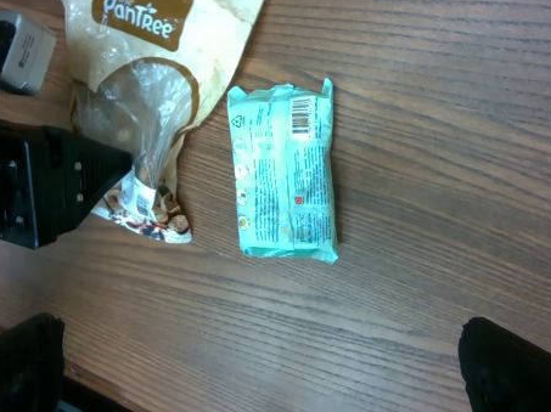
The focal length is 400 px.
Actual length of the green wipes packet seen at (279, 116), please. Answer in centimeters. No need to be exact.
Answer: 12cm
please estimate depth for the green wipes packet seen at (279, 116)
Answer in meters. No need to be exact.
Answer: 0.27m
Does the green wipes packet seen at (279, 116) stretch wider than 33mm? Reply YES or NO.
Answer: YES
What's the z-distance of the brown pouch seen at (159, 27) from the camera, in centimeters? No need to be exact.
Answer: 29cm
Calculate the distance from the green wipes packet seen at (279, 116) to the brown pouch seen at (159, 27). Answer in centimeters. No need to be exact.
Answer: 11cm
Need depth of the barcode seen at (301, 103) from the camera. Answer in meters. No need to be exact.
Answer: 0.27m
